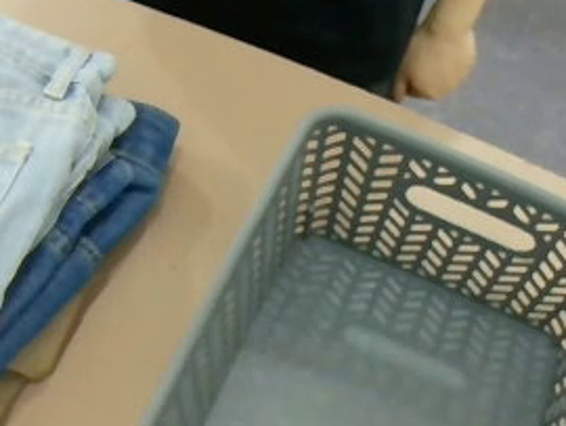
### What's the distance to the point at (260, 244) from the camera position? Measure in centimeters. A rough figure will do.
42 cm

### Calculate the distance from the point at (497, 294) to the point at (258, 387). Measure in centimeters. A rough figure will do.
17 cm

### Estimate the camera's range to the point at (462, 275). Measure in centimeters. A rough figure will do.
49 cm

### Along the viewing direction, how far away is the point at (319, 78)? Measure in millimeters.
601 mm

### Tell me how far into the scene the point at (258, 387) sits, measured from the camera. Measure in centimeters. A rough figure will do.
46 cm

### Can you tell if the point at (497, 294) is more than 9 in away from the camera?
Yes

